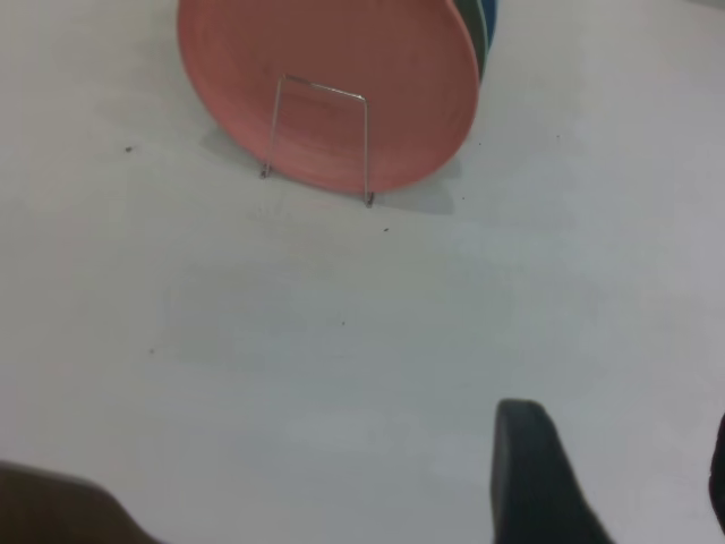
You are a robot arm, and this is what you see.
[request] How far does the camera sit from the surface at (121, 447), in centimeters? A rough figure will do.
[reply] It's roughly 41 cm from the lens.
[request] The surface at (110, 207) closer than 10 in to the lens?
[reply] Nope
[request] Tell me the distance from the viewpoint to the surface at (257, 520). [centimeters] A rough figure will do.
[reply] It's about 40 cm away.
